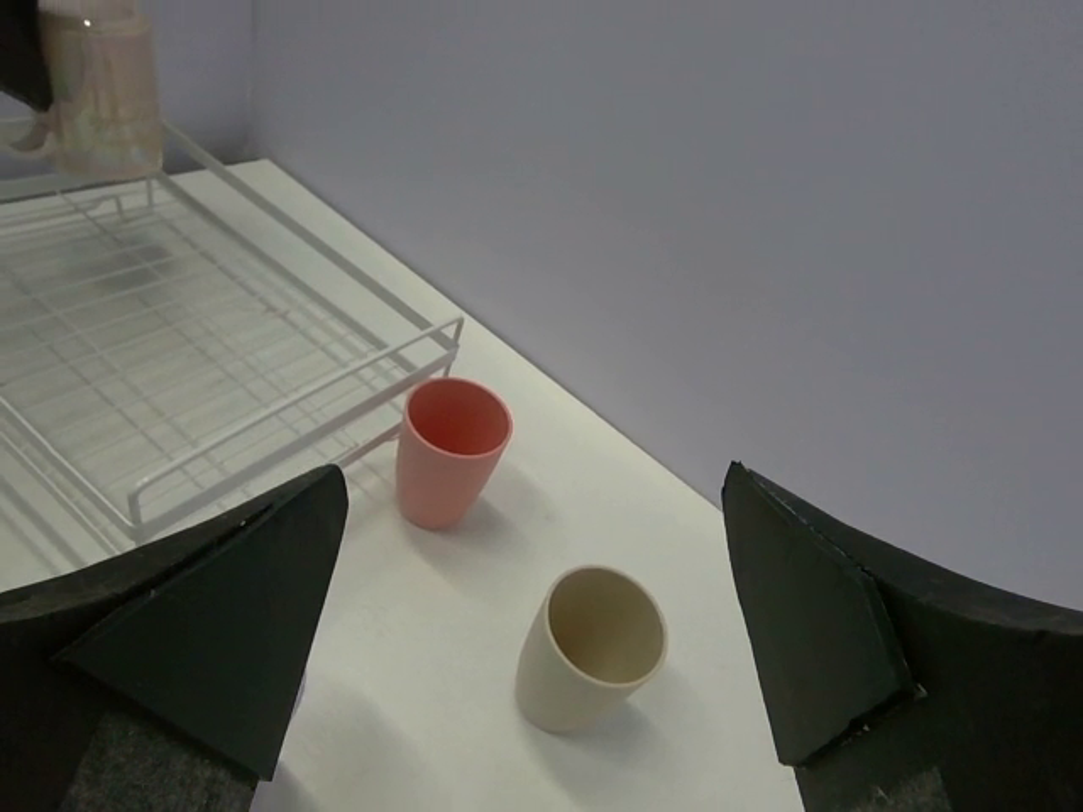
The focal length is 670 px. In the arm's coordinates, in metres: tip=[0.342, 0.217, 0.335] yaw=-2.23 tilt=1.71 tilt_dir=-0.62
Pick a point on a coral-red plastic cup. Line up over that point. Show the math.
Coral-red plastic cup: at (457, 423)
Going straight down, the gripper lands: below the picture
Gap right in the picture ~ 0.006 m
Gap up in the picture ~ 0.274 m
Picture right, in the arm's axes = (cos(yaw), sin(yaw)) = (cos(-2.23), sin(-2.23)) = (-0.612, -0.790)
Picture up, in the arm's axes = (-sin(yaw), cos(yaw)) = (0.790, -0.612)
Move = gap right * picture right + gap up * picture up = 0.006 * (-0.612, -0.790) + 0.274 * (0.790, -0.612) = (0.213, -0.172) m
Target = tip + move = (0.342, 0.217) + (0.213, -0.172) = (0.555, 0.045) m
Distance to move = sqrt(0.213**2 + (-0.172)**2) = 0.274 m
Lined up already (within 0.02 m)? 0.274 >= 0.02, so no
